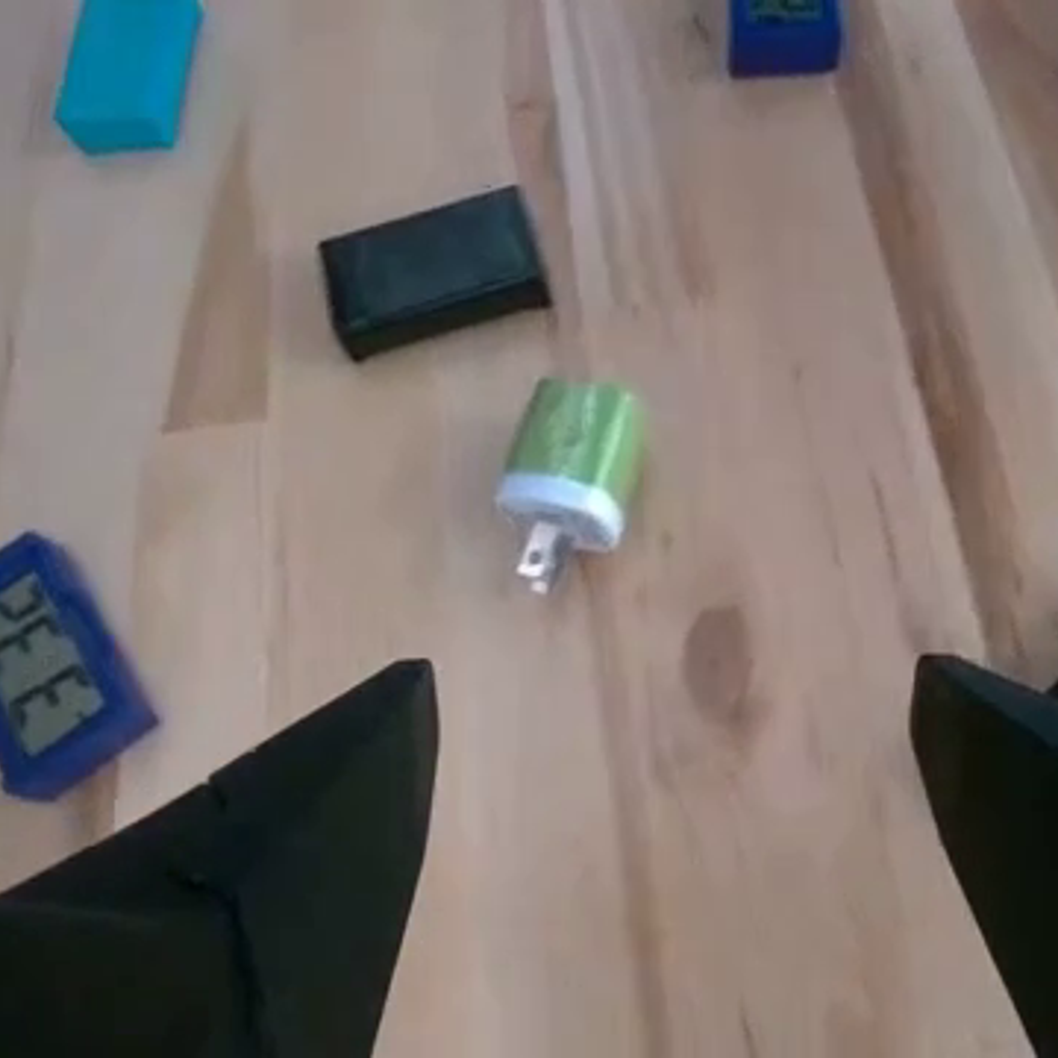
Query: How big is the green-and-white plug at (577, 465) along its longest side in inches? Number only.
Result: 2.1
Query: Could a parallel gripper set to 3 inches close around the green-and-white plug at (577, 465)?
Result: yes
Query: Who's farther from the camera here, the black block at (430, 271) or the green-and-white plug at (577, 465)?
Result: black block
